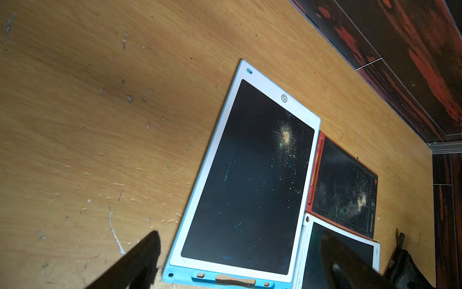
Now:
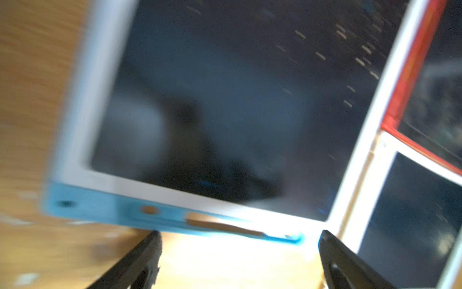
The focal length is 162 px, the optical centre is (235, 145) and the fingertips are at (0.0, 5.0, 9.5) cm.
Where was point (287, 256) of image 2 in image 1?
out of view
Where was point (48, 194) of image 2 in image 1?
[165, 271]
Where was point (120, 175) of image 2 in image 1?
[192, 257]
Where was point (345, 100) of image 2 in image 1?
[286, 205]
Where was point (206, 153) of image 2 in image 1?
[227, 241]
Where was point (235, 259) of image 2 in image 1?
out of view
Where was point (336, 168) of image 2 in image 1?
[287, 242]
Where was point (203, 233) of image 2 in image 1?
[223, 286]
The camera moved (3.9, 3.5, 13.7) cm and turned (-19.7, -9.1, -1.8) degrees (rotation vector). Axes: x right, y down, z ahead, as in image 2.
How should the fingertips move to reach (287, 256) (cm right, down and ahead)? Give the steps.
Match in image 1: out of view, so can't triangulate
Estimated depth ≈ 13.0 cm
Right of the camera ≈ 4.2 cm
Down from the camera ≈ 8.4 cm
From the fingertips = (right, down, depth) - fingertips = (4.2, 8.4, 13.0) - (0.0, 5.0, 9.5) = (4.2, 3.4, 3.5) cm
Is that point where the fingertips would close? no
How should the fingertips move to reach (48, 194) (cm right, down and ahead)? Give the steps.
Match in image 1: (165, 271)
Lens distortion: small
With the camera's turn undone = (165, 271) rotated by (19.7, 9.1, 1.8) degrees = (200, 193)
Shift in x = 200 - 48 = 152 px
Pixels from centre = 200 - 235 = -35 px
Depth = (focal length × move right - pixels from centre × move ahead) / shift = (162 × 3.9 - (-35) × 13.7) / 152 = (631.8 - (-479.5)) / 152 = 1111.3 / 152 = 7.3 cm
Right of the camera = (x - centre x) × depth / focal length = (48 - 235) × 7.3 / 162 = -8.4 cm
Down from the camera = (y - centre y) × depth / focal length = (194 - 145) × 7.3 / 162 = 2.2 cm
From the fingertips = (right, down, depth) - fingertips = (-8.4, 2.2, 7.3) - (0.0, 5.0, 9.5) = (-8.4, -2.8, -2.2) cm
Is that point where the fingertips would close? no
